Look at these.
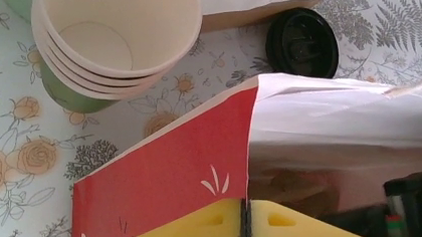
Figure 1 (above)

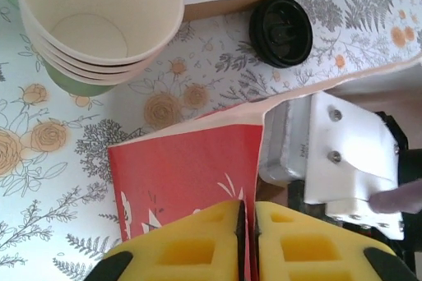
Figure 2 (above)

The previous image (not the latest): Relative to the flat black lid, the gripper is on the left.
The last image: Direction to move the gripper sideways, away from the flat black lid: left.
